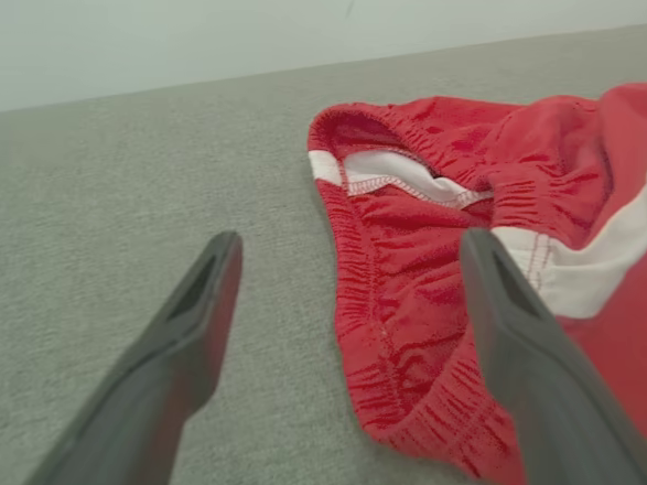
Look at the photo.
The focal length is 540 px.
[request] am i right that the point at (528, 248) is further from camera than the point at (275, 67)
(yes/no)
[reply] No.
[request] Could you estimate how far the garment at pixel (632, 243) is from the camera (centimeters)?
[reply] Approximately 15.5 cm.
[request] What's the depth to the point at (590, 206) (centimeters)?
[reply] Approximately 16.4 cm.
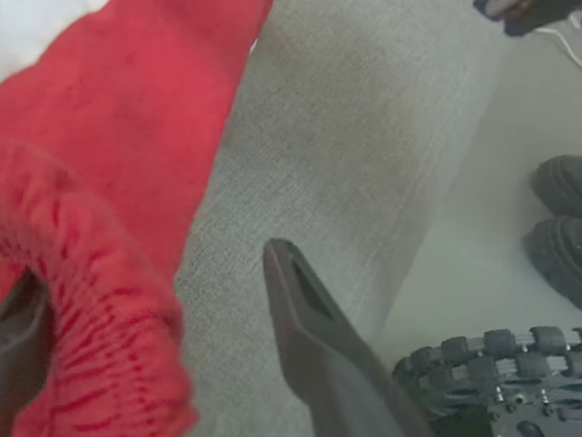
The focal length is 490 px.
[request] am i right that the point at (384, 181) is further from camera than the point at (146, 78)
(yes/no)
[reply] Yes.
[request] Could you estimate how far the point at (400, 404) is from the camera (centimeters)?
[reply] Approximately 7.3 cm.
[request] What's the depth to the point at (349, 71) (centimeters)?
[reply] Approximately 24.5 cm.
